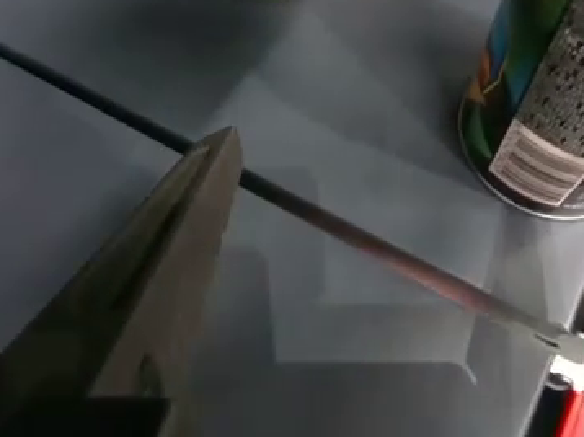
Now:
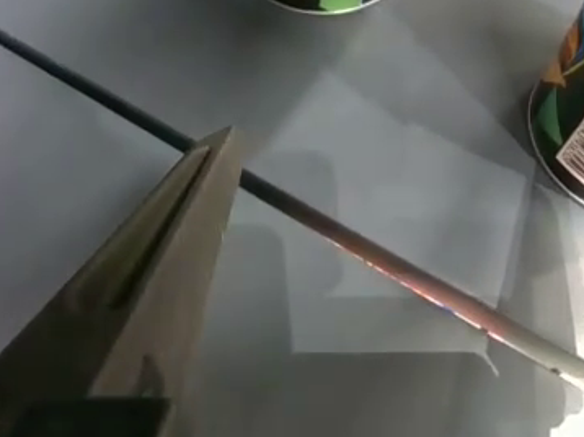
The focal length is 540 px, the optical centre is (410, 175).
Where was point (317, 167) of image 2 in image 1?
[260, 138]
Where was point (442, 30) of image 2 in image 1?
[379, 11]
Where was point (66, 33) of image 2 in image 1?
[21, 23]
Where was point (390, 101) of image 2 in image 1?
[329, 77]
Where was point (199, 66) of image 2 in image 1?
[149, 50]
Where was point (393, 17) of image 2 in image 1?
[333, 1]
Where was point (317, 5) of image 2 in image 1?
out of view
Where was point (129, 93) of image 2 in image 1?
[82, 77]
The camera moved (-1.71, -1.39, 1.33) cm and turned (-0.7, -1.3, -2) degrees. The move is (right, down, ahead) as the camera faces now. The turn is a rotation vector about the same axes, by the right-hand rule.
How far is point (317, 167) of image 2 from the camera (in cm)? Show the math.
In image 1: (260, 138)
Lens distortion: small
Without the rotation = (260, 138) rotated by (0.7, 1.3, 2) degrees = (274, 127)
Parallax in x = 274 - 317 = -43 px
Pixels from centre = 274 - 410 = -136 px
Depth = (focal length * move right - pixels from centre * move ahead) / parallax = (540 * (-1.71) - (-136) * 1.33) / (-43) = (-923.4 - (-180.88)) / (-43) = -742.52 / (-43) = 17.3 cm
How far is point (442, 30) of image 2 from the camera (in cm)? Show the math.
In image 1: (379, 11)
Lens distortion: small
Without the rotation = (379, 11) rotated by (0.7, 1.3, 2) degrees = (397, 3)
Parallax in x = 397 - 442 = -45 px
Pixels from centre = 397 - 410 = -13 px
Depth = (focal length * move right - pixels from centre * move ahead) / parallax = (540 * (-1.71) - (-13) * 1.33) / (-45) = (-923.4 - (-17.29)) / (-45) = -906.11 / (-45) = 20.1 cm
